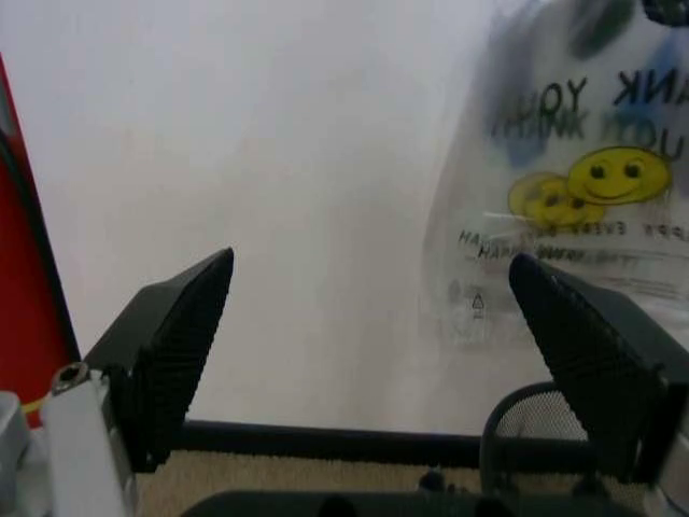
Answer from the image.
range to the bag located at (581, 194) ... 48.0 centimeters
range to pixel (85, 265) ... 56.5 centimeters
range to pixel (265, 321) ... 57.1 centimeters
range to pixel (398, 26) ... 43.6 centimeters
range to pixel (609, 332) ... 8.4 centimeters
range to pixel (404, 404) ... 59.8 centimeters
